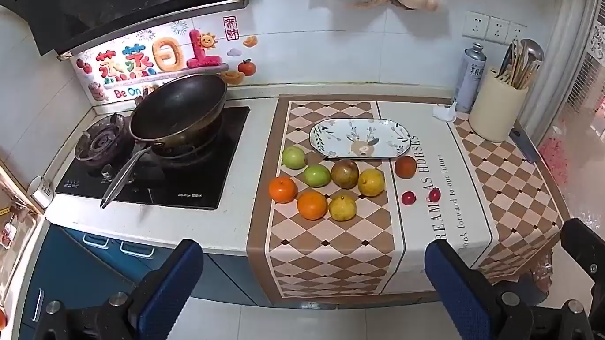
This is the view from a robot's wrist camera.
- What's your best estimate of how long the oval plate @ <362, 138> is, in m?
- It's 0.279m long.
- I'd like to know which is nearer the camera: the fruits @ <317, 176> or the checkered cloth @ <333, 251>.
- The checkered cloth, by the look of it.
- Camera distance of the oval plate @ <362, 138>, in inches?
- Its depth is about 29.0in.
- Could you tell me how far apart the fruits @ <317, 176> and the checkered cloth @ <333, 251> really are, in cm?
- That's roughly 17.4cm.
